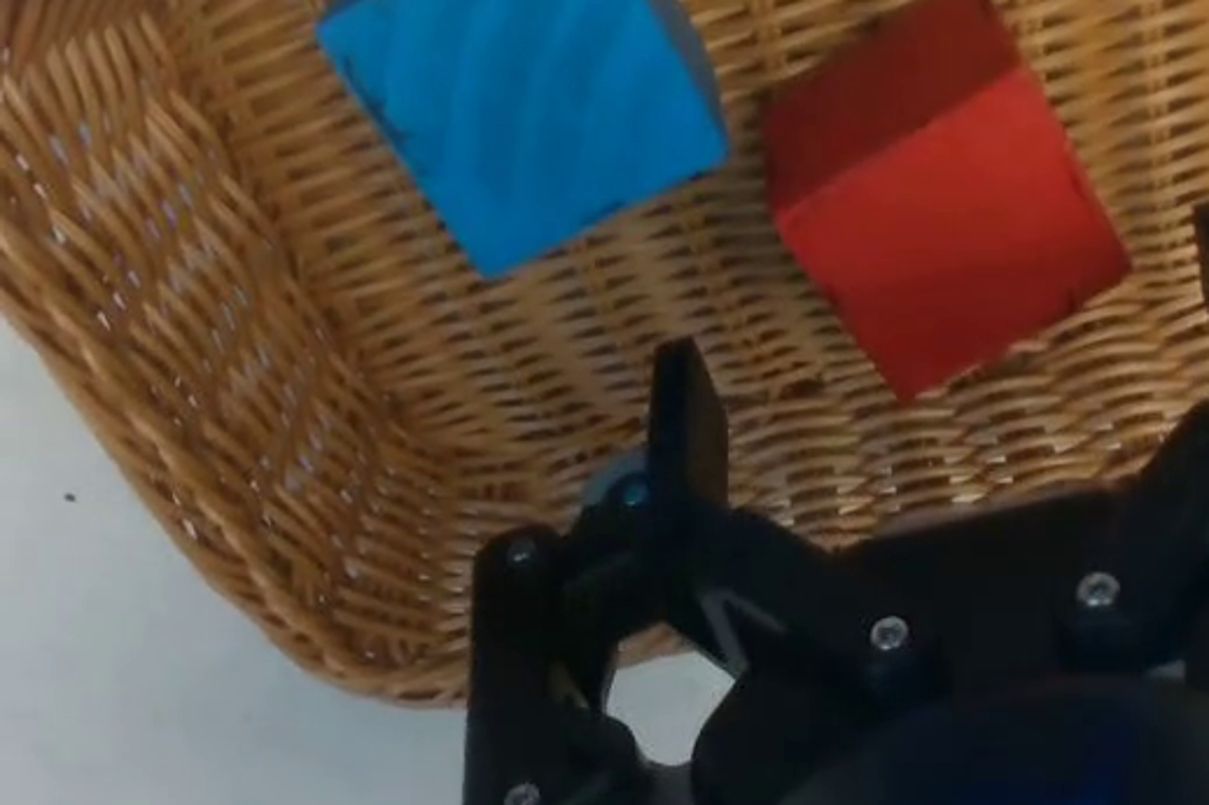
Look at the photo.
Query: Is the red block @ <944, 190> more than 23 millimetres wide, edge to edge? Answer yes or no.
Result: Yes
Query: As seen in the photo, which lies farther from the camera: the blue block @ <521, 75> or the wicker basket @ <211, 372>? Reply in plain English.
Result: the wicker basket
